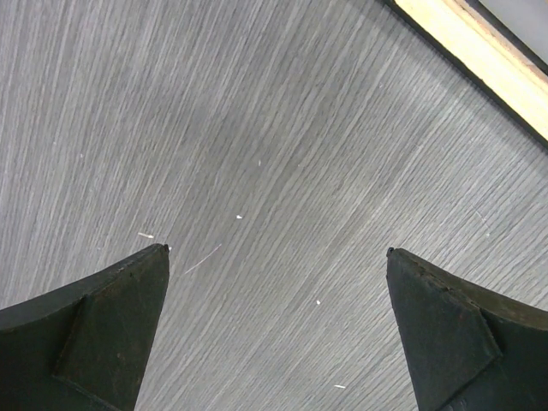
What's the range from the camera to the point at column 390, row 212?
20.0 cm
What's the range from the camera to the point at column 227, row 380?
27.4 cm
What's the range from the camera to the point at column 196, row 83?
19.9 cm
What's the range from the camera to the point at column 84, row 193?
24.2 cm
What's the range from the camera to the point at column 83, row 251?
26.1 cm
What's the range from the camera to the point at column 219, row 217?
22.5 cm
